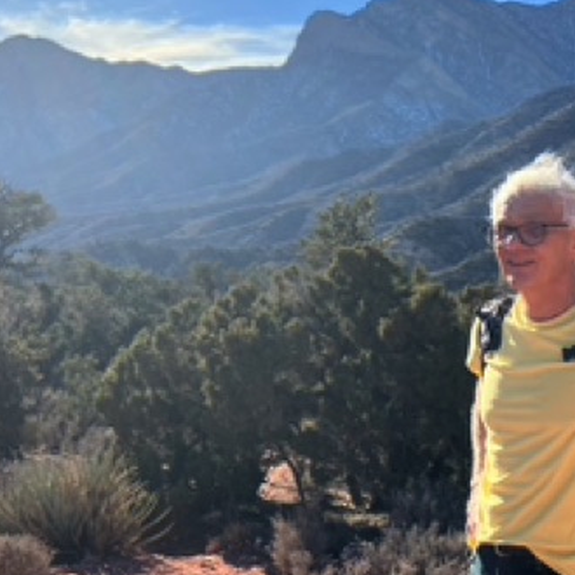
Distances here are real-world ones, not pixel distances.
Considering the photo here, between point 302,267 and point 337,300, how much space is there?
2987 millimetres

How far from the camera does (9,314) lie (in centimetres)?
1693

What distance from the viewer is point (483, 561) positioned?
2.71 metres

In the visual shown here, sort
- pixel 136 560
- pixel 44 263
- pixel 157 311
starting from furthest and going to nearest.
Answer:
pixel 44 263
pixel 157 311
pixel 136 560

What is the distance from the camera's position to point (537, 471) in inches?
98.9

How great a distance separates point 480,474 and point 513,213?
76cm

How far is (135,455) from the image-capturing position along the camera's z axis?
967cm

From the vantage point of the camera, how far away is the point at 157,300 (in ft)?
73.0

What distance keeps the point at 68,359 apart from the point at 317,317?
6.76 meters

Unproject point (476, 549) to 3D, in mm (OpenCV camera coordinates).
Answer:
(514, 715, 2766)

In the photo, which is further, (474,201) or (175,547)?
(474,201)

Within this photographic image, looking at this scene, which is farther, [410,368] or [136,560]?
[410,368]

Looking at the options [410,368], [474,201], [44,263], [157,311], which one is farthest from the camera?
[474,201]

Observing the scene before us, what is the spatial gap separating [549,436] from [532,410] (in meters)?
0.08

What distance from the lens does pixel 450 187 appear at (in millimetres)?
66173

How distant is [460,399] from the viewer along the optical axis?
8275 millimetres

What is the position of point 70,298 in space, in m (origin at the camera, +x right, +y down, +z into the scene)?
(-4.61, 0.24, 21.19)

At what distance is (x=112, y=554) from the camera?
725 cm

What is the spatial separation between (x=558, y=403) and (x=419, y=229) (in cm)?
4145

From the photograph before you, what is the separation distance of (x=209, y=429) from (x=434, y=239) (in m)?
34.1

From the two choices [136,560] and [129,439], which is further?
[129,439]

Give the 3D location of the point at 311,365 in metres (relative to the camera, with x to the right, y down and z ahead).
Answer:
(0.22, 0.72, 9.33)

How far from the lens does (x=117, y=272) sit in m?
26.6
